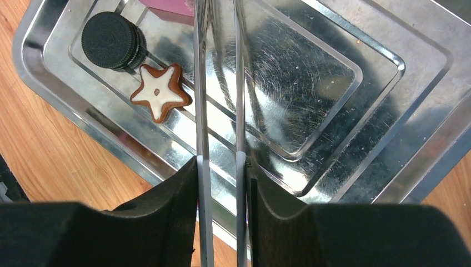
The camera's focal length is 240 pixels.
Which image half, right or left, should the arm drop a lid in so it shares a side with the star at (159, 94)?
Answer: left
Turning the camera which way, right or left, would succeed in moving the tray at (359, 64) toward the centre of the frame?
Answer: right
